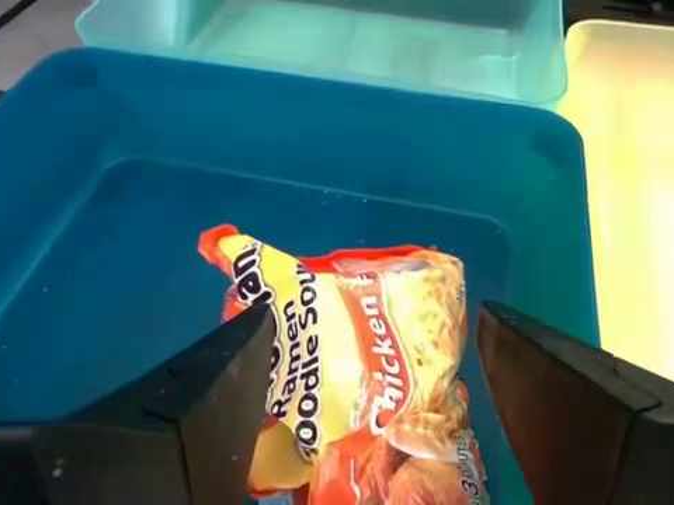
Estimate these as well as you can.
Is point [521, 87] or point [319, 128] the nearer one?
Point [319, 128]

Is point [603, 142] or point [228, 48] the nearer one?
Point [603, 142]

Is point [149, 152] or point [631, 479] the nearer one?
Point [631, 479]

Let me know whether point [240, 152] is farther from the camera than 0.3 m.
No

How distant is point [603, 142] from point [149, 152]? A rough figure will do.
0.27 m

